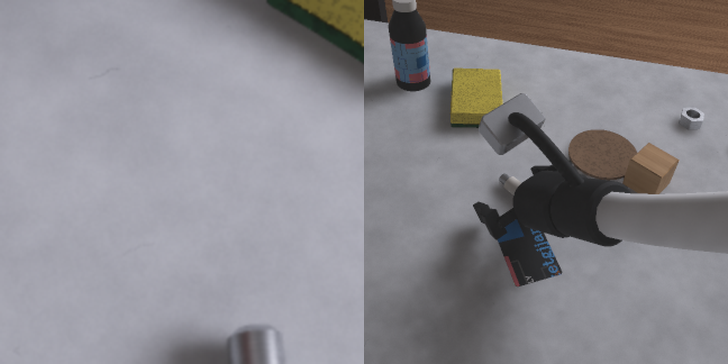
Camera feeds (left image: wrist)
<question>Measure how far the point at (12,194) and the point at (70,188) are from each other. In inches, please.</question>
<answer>roughly 0.6 inches</answer>
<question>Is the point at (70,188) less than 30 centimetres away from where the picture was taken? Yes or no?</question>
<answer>yes</answer>
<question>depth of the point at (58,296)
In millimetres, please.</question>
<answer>roughly 126 millimetres</answer>
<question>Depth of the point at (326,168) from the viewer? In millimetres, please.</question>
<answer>roughly 153 millimetres</answer>
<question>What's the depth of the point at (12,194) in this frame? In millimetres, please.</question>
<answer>roughly 140 millimetres</answer>
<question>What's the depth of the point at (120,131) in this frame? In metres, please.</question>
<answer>roughly 0.153 metres</answer>
